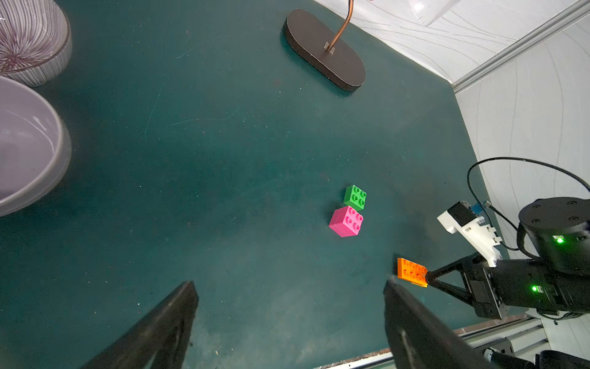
Question: From the camera's perspective, does the green brick at <355, 196> sit right or left of the hand?
[A] right
[B] left
Answer: [A]

Question: Choose left or right: where is the pink brick at <346, 221> relative to the gripper in the picture?
[A] right
[B] left
Answer: [A]

